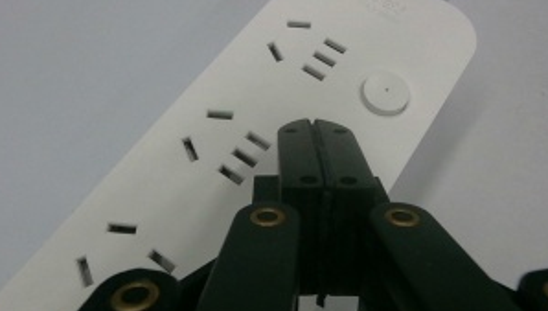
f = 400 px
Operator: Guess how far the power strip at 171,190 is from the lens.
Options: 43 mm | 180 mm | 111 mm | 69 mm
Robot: 111 mm
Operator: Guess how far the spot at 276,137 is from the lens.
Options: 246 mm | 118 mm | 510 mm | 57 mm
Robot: 118 mm
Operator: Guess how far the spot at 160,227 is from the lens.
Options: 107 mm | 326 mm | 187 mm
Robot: 107 mm
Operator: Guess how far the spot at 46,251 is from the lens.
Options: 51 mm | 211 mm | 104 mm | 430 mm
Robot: 104 mm
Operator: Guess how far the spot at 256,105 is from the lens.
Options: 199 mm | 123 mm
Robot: 123 mm
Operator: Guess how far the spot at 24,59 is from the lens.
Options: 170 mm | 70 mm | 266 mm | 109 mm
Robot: 170 mm
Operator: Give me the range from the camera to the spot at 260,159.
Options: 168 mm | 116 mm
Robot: 116 mm
